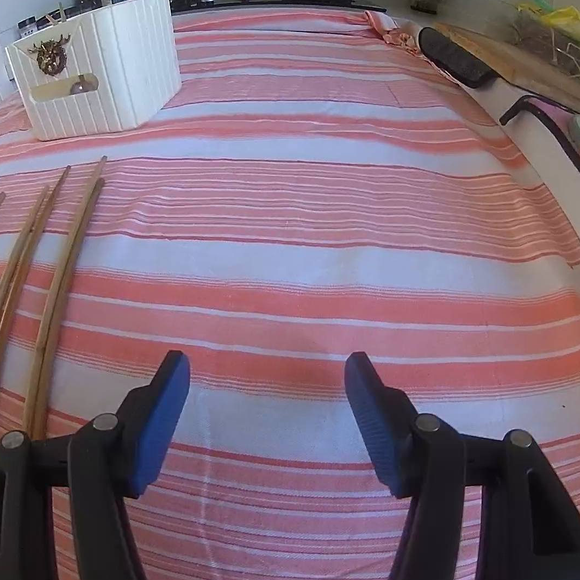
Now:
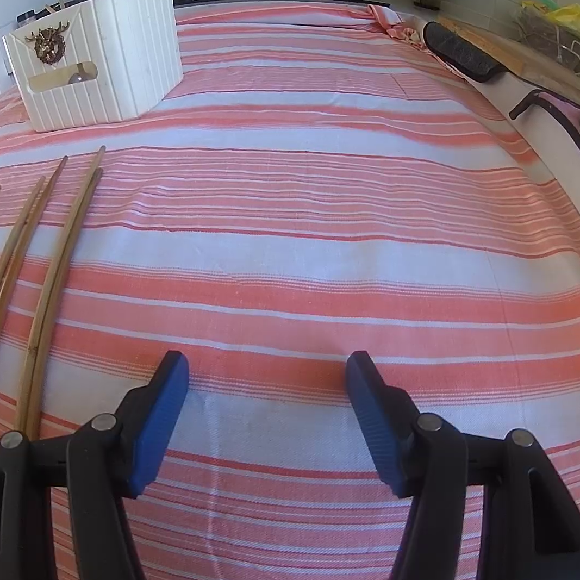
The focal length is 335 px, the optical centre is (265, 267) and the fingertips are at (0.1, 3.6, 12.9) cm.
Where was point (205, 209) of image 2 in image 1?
[201, 217]
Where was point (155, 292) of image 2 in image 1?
[154, 296]
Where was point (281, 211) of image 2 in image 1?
[273, 219]
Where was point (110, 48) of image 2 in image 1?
[110, 59]
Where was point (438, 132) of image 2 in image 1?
[428, 140]
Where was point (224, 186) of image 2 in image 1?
[219, 196]
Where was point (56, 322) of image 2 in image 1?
[62, 324]
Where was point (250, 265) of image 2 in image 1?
[242, 271]
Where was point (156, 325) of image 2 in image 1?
[155, 327]
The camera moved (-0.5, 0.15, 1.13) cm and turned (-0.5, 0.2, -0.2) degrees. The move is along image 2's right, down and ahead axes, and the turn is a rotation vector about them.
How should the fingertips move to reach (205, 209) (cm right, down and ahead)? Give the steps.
Match in image 1: (201, 217)
Lens distortion: small
Corrected for the turn = (201, 217) rotated by (0.5, -0.2, 0.2) degrees = (200, 214)
Shift in x = 200 - 205 = -5 px, too small to triangulate
Depth by eye: about 18.0 cm
Right of the camera = (x - centre x) * depth / focal length = (205 - 265) * 18.0 / 335 = -3.2 cm
Down from the camera = (y - centre y) * depth / focal length = (209 - 267) * 18.0 / 335 = -3.1 cm
Offset = (right, down, depth) - fingertips = (-3.2, -3.1, 18.0) - (0.1, 3.6, 12.9) = (-3.3, -6.7, 5.1) cm
Between the fingers? no
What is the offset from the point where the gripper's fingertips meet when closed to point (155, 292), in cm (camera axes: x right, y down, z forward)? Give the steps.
Match in image 1: (154, 296)
Lens distortion: small
Corrected for the turn = (154, 296) rotated by (0.5, -0.2, 0.2) degrees = (153, 293)
Shift in x = 153 - 155 = -2 px, too small to triangulate
Depth by eye: about 14.7 cm
Right of the camera: about -5.1 cm
Down from the camera: about 1.1 cm
Offset = (right, down, depth) - fingertips = (-5.1, 1.1, 14.7) - (0.1, 3.6, 12.9) = (-5.2, -2.5, 1.8) cm
Between the fingers? no
